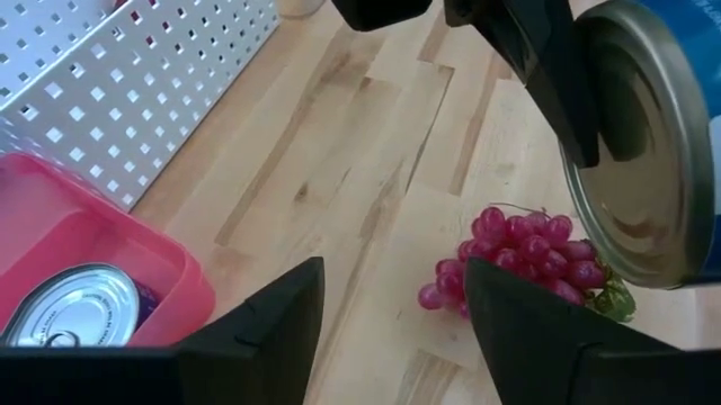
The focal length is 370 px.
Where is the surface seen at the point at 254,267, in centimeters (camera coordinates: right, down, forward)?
(-8.5, 4.8, 28.3)

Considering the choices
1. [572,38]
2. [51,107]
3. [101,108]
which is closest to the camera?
[572,38]

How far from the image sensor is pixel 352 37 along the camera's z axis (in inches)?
16.55

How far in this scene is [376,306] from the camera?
0.264m

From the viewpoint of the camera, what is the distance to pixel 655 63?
0.072m

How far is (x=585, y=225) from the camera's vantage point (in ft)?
0.409

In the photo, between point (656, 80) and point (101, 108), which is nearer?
point (656, 80)

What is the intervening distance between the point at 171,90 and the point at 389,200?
0.210 metres

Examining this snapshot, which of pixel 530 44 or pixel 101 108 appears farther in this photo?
pixel 101 108

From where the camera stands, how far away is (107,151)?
0.272 m

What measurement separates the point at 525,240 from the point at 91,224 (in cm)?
34.1

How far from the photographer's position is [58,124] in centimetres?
23.3

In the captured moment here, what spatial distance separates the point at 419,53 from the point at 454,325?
0.292 meters

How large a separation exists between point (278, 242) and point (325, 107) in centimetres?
15.0

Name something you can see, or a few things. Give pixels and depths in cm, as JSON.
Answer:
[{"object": "lid", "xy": [653, 146], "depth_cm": 8.4}]

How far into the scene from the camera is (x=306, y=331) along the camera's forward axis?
3.25 inches

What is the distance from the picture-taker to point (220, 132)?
354 mm

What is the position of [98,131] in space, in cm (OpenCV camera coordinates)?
(-19.2, -5.4, 26.2)
